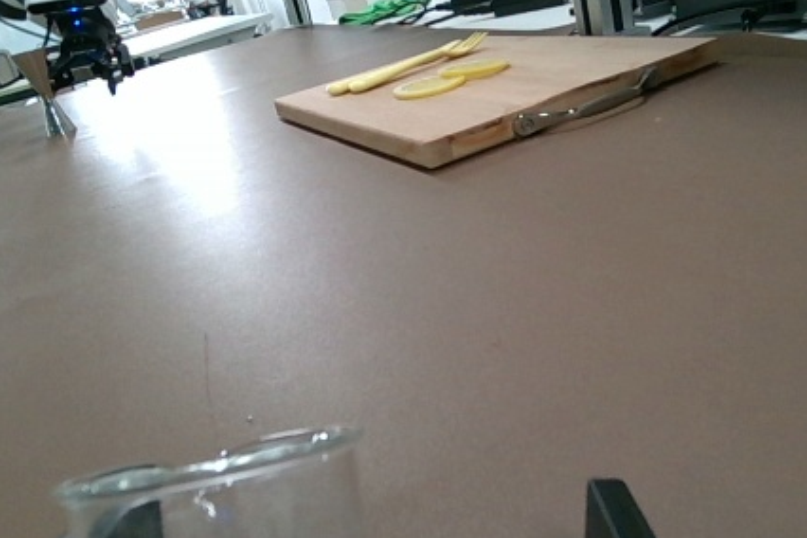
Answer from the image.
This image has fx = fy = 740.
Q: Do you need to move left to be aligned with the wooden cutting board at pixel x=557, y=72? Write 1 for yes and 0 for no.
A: 0
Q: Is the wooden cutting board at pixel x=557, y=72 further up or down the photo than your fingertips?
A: up
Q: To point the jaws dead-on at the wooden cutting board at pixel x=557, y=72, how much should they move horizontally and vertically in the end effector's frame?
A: 10.9 cm to the right / 12.7 cm up
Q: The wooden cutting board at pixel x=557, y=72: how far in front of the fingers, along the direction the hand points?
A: 37.7 cm
